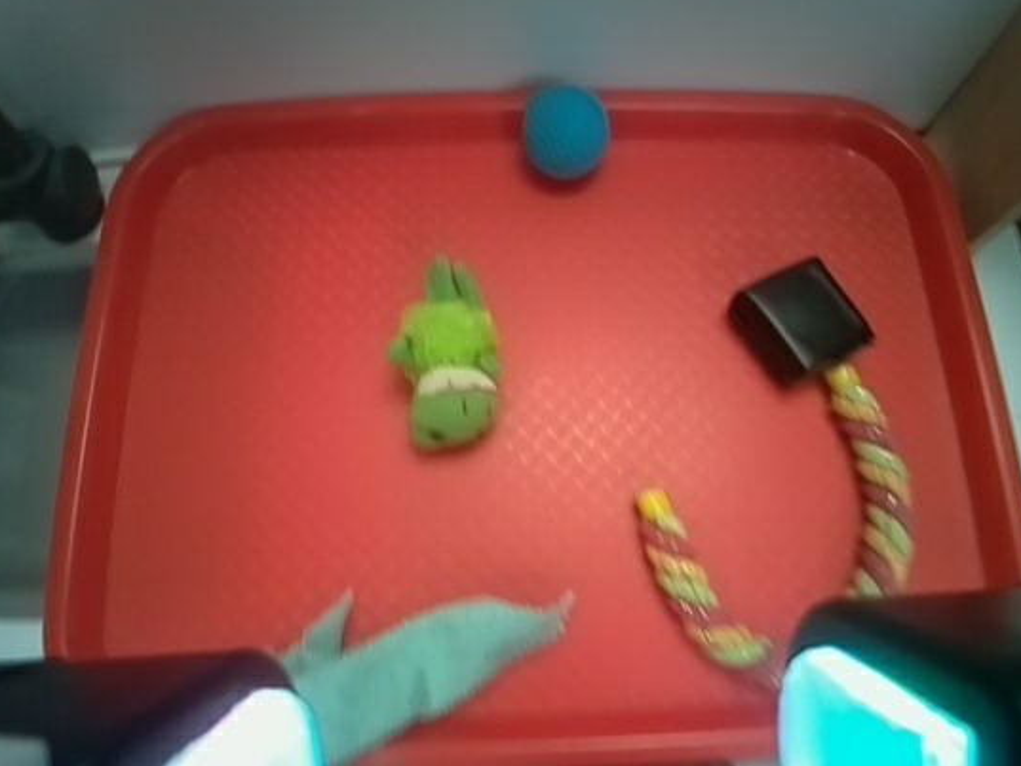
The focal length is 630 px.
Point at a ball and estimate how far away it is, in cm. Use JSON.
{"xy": [563, 116], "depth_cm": 28.8}
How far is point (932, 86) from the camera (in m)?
0.302
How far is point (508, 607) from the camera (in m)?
0.244
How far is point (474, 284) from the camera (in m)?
0.280
